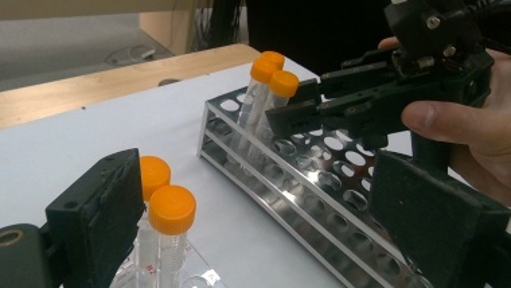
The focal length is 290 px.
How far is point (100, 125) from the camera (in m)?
0.333
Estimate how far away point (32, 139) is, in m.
0.298
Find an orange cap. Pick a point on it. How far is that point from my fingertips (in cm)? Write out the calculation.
Where the fingertips would meet: pixel (251, 166), depth ≈ 11.2 cm
Orange cap: pixel (172, 202), depth ≈ 12.9 cm
Forward = object depth - fingertip depth = 12.9 - 11.2 = 1.7 cm
Right of the fingertips ≈ -3.3 cm
Down from the fingertips ≈ 1.6 cm
Total distance = sqrt(forward^2 + right^2 + down^2) = sqrt(1.7^2 + (-3.3)^2 + 1.6^2) = 4.0 cm
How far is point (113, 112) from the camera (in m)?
0.356
